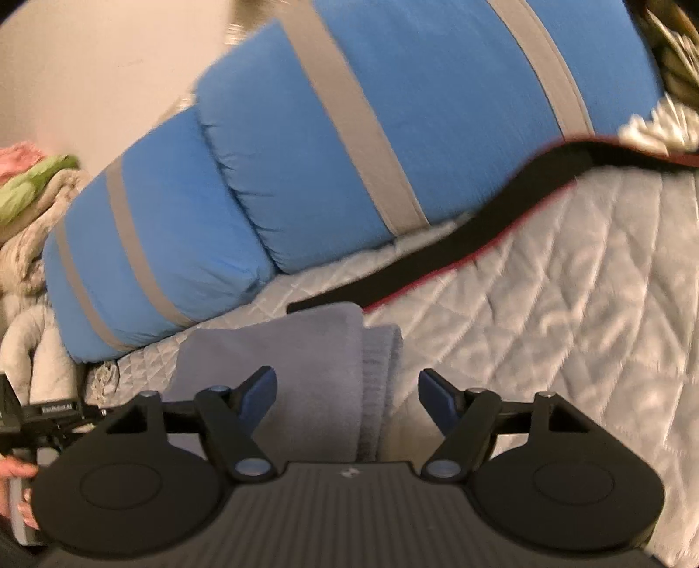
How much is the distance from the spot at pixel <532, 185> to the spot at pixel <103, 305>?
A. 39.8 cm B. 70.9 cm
B.
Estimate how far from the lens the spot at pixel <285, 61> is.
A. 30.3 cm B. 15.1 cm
A.
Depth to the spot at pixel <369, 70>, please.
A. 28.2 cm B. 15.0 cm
A.
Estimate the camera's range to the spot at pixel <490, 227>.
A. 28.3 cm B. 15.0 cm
A.
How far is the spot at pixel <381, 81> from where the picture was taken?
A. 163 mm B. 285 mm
B.
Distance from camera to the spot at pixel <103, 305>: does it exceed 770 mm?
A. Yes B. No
B.
